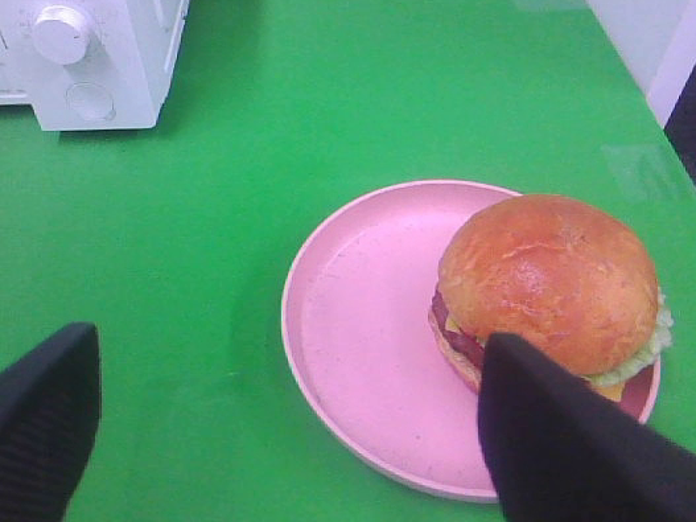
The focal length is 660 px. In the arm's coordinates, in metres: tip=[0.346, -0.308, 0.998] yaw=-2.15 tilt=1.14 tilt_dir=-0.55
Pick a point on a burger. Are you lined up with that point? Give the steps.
Burger: at (550, 284)
Going straight down, the gripper lands: below the picture
Error right in the picture ≈ 0.108 m
Error up in the picture ≈ 0.113 m
Picture right, in the arm's axes = (cos(yaw), sin(yaw)) = (cos(-2.15), sin(-2.15)) = (-0.547, -0.837)
Picture up, in the arm's axes = (-sin(yaw), cos(yaw)) = (0.837, -0.547)
Move = error right × picture right + error up × picture up = 0.108 × (-0.547, -0.837) + 0.113 × (0.837, -0.547) = (0.036, -0.152) m
New position = tip + move = (0.346, -0.308) + (0.036, -0.152) = (0.382, -0.460) m
Distance to move = √(0.036² + (-0.152)²) = 0.156 m
Lined up (within 0.02 m)? 0.156 ≥ 0.02, so no
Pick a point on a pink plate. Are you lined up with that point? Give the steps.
Pink plate: at (369, 331)
Going straight down, the gripper lands: below the picture
Error right in the picture ≈ 0.039 m
Error up in the picture ≈ 0.158 m
Picture right, in the arm's axes = (cos(yaw), sin(yaw)) = (cos(-2.15), sin(-2.15)) = (-0.547, -0.837)
Picture up, in the arm's axes = (-sin(yaw), cos(yaw)) = (0.837, -0.547)
Move = error right × picture right + error up × picture up = 0.039 × (-0.547, -0.837) + 0.158 × (0.837, -0.547) = (0.111, -0.119) m
New position = tip + move = (0.346, -0.308) + (0.111, -0.119) = (0.457, -0.427) m
Distance to move = √(0.111² + (-0.119)²) = 0.163 m
Lined up (within 0.02 m)? 0.163 ≥ 0.02, so no
